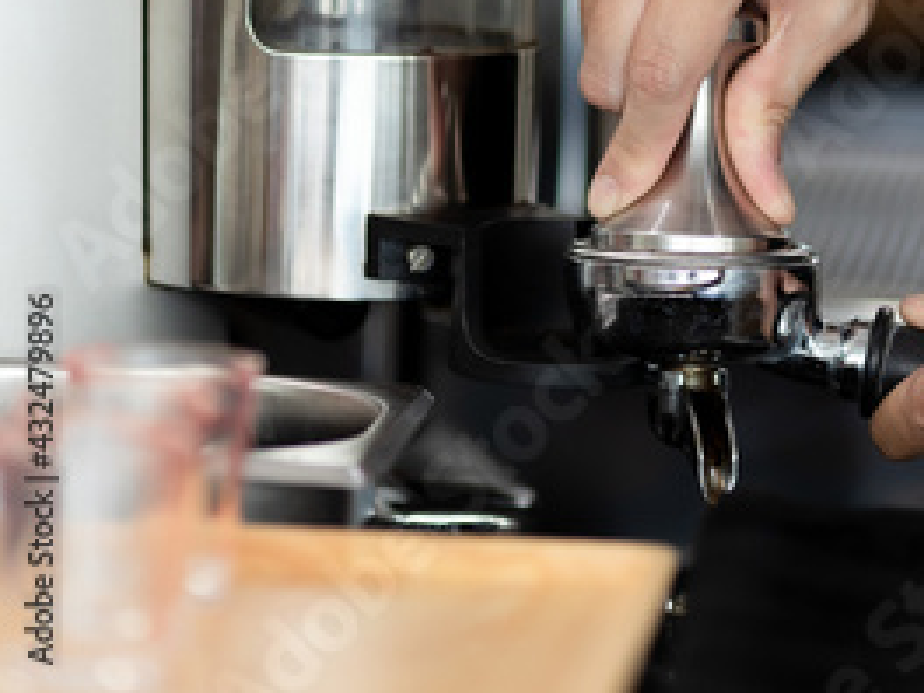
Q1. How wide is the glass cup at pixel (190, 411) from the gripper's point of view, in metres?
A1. 0.061 metres.

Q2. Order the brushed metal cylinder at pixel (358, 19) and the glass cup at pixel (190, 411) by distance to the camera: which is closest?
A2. The glass cup.

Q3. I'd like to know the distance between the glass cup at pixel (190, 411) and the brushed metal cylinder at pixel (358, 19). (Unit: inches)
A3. 8.6 inches.

